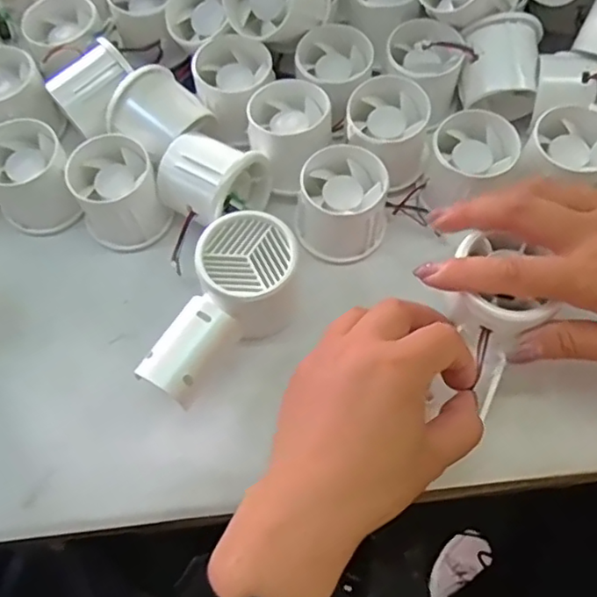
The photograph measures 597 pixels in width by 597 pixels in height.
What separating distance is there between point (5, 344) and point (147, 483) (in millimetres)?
129

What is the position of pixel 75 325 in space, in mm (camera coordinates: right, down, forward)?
(-138, 17, 373)

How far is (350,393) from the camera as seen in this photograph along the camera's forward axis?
258 mm

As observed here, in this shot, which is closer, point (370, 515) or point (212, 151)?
point (370, 515)

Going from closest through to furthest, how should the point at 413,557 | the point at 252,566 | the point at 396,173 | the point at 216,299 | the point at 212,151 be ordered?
the point at 252,566
the point at 216,299
the point at 212,151
the point at 396,173
the point at 413,557

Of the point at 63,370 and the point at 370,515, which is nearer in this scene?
the point at 370,515

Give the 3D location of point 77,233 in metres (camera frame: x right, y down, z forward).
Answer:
(-0.145, -0.043, 0.393)

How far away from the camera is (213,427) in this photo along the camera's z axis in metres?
0.343

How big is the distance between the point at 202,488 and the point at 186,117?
8.92 inches

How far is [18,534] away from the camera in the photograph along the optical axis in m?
0.317

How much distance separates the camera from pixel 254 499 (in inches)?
10.21

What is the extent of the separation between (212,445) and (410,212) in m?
0.192

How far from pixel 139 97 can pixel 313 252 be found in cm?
15.0

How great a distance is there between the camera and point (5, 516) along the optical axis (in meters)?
0.319

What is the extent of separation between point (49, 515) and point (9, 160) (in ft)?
0.707

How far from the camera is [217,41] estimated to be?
1.305 feet

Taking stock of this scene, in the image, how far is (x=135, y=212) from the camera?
1.195 feet

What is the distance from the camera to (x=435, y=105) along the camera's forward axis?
41.8cm

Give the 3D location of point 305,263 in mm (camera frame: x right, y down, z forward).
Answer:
(5, -22, 381)

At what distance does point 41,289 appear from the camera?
38.4 cm

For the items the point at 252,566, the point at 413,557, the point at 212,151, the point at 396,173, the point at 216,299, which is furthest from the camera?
the point at 413,557

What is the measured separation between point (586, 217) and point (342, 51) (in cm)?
20.4

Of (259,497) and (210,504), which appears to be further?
(210,504)
